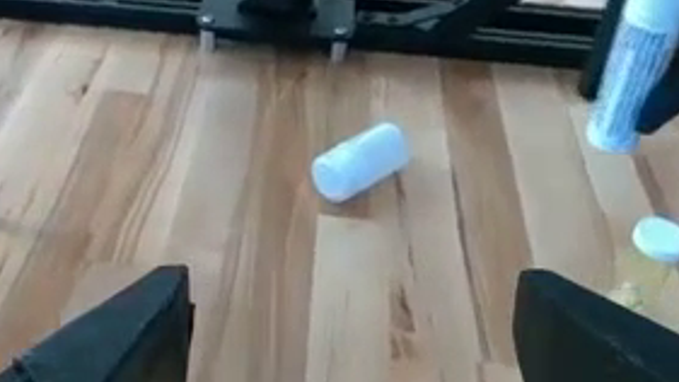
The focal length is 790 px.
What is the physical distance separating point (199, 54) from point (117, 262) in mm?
235

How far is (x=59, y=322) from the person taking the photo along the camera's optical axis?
41.5 cm

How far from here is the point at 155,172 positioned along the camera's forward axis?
51.5 cm

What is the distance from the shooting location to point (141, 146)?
533 millimetres

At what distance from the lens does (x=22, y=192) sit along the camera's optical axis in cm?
48.8

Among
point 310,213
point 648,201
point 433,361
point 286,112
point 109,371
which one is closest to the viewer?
point 109,371

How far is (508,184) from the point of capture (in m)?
0.541

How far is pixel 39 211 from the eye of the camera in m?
0.476

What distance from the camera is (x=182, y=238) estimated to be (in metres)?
0.472

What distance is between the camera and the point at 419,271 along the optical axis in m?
0.471

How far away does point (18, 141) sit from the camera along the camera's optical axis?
525 mm

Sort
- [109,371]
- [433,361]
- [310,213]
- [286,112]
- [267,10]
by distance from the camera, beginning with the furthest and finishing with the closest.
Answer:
[267,10] > [286,112] > [310,213] > [433,361] > [109,371]

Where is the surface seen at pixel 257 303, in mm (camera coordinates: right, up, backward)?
(-47, -63, -439)

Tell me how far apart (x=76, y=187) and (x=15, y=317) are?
109 mm

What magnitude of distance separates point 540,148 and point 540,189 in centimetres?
4.6

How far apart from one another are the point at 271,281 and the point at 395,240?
8.5 centimetres

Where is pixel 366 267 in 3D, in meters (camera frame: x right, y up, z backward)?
(0.015, -0.045, -0.469)

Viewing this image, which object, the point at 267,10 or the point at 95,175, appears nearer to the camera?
the point at 95,175

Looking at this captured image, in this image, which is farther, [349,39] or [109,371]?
[349,39]

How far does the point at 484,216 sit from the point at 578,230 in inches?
2.38

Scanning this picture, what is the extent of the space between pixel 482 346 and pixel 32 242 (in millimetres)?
266

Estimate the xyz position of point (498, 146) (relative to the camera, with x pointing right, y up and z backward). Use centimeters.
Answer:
(11.4, 3.2, -57.2)

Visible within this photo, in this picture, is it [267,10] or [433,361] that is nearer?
[433,361]
